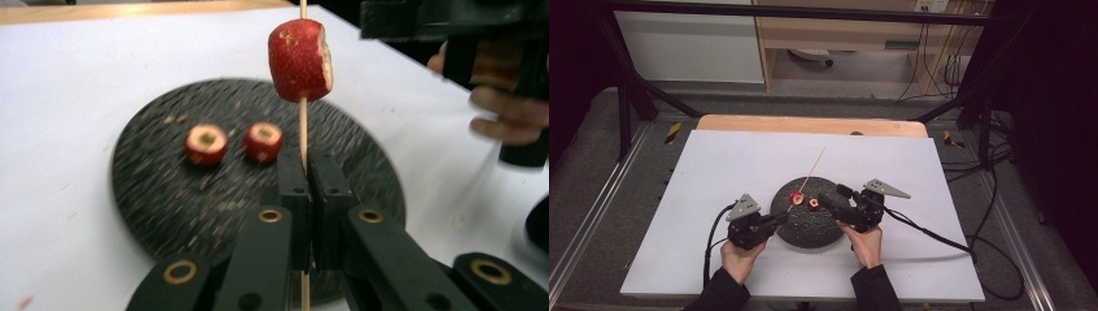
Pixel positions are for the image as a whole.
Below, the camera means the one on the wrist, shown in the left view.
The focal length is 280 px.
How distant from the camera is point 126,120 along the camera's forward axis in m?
0.232

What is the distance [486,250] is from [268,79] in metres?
0.263

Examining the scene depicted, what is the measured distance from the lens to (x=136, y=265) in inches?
6.15

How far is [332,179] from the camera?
83 millimetres

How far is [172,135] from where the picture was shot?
0.693 feet

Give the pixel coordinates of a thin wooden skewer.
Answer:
(302, 122)

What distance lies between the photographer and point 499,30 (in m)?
0.165

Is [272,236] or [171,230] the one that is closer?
[272,236]

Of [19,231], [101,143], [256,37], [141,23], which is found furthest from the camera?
[256,37]

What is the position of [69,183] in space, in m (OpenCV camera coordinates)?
(-0.134, 0.018, 0.181)

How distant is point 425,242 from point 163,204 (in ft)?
0.625

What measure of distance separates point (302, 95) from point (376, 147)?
168mm

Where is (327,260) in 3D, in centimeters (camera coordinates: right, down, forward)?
(1.4, 2.9, 7.8)

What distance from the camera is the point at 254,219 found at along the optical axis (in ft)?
0.230

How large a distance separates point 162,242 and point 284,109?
0.544 feet

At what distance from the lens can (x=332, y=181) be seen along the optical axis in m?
0.083

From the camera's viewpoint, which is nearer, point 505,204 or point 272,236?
point 272,236

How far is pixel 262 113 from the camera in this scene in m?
0.260
